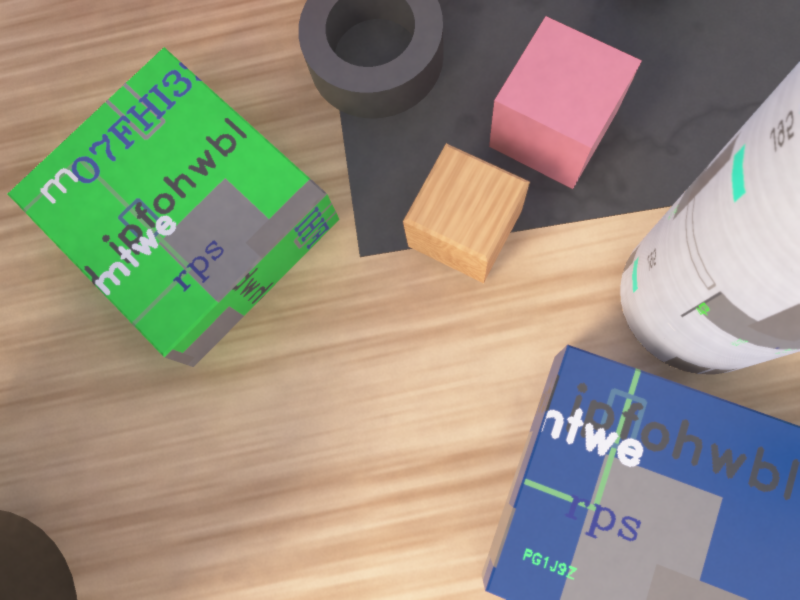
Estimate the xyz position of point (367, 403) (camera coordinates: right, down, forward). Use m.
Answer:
(-0.011, 0.035, 0.236)

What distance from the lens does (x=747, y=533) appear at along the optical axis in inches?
7.55

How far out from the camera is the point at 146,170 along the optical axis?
23.2cm

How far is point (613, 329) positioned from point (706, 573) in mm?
80

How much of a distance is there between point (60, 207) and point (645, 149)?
0.667 ft

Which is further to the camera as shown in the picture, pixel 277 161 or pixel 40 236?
pixel 40 236

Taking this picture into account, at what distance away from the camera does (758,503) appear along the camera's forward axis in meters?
0.193

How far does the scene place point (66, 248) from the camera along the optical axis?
228 millimetres

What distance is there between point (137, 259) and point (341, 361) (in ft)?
0.247

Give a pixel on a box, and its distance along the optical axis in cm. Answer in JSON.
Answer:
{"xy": [175, 208], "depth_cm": 22.8}

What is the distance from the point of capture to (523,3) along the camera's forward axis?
263 millimetres

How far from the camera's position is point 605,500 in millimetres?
197

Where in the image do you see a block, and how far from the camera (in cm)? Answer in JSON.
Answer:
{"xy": [560, 101], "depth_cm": 21.7}

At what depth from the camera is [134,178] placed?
0.231 meters

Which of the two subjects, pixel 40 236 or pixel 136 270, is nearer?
pixel 136 270

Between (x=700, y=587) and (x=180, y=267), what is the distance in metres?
0.181

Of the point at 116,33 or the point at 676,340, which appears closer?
the point at 676,340

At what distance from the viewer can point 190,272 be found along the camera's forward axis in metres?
0.223

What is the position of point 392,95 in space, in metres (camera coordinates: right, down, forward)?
(-0.003, -0.072, 0.243)
